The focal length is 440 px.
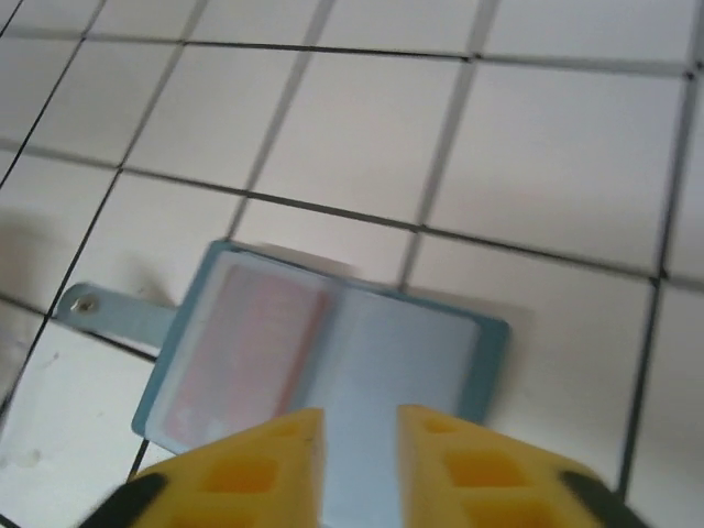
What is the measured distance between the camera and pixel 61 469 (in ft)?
0.723

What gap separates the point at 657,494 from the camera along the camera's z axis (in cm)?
15.1

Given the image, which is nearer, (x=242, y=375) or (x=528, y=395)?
(x=528, y=395)

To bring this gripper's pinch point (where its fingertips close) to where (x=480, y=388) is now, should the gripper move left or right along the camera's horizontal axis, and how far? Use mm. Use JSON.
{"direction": "right", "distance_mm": 49}

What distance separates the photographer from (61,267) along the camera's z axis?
0.264m

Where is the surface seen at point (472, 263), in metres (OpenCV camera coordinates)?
(0.054, -0.002, 0.194)

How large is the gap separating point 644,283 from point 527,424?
0.240 feet

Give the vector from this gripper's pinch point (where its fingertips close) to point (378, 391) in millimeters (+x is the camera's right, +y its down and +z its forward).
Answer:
(9, 17, 89)

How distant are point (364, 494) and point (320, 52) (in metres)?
0.239

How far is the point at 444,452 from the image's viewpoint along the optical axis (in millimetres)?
70

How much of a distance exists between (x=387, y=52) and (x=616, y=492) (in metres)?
0.235

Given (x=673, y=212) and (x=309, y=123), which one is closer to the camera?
(x=673, y=212)

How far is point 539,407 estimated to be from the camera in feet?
0.555

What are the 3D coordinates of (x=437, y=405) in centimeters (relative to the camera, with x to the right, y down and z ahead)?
(3.5, 5.6, 17.6)

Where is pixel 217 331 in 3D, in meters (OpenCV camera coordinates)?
(-0.065, 0.030, 0.210)

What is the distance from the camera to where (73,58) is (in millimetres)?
328

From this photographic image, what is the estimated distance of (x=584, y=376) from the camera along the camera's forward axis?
0.551 feet

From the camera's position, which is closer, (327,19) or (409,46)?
(409,46)

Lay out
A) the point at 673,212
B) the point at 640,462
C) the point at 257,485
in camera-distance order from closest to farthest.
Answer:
the point at 257,485 < the point at 640,462 < the point at 673,212

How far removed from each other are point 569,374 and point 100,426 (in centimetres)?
22.5

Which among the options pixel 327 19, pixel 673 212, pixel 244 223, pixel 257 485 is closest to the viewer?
pixel 257 485

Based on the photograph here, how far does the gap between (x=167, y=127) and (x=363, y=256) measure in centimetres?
16.4

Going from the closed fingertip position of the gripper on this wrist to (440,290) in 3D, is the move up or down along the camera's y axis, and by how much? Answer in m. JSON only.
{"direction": "up", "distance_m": 0.024}

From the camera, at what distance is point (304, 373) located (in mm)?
193

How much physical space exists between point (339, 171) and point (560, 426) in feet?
0.509

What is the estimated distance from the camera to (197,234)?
242 mm

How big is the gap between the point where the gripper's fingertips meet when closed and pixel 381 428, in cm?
9.1
